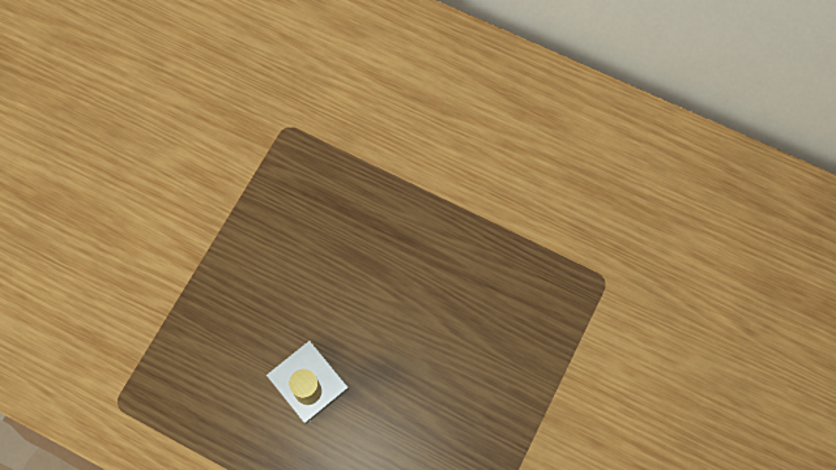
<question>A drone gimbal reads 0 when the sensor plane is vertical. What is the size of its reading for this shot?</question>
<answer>About 71°</answer>
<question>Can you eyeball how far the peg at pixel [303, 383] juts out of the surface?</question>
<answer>About 4.8cm</answer>
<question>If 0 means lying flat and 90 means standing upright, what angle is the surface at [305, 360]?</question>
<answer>About 0°</answer>
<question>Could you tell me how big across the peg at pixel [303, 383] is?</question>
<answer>About 3.0cm</answer>
